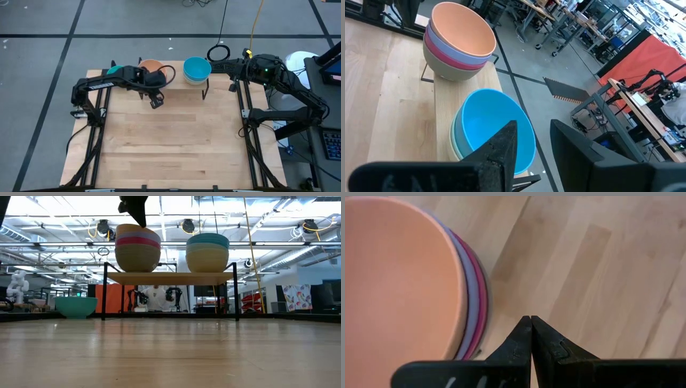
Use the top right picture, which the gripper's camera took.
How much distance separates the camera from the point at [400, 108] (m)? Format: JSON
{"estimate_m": 0.474}
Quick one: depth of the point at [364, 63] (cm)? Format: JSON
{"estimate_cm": 49.4}
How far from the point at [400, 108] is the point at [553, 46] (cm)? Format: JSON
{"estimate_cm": 464.5}
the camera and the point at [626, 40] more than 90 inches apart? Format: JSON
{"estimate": true}
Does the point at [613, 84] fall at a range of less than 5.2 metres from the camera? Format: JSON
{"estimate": true}
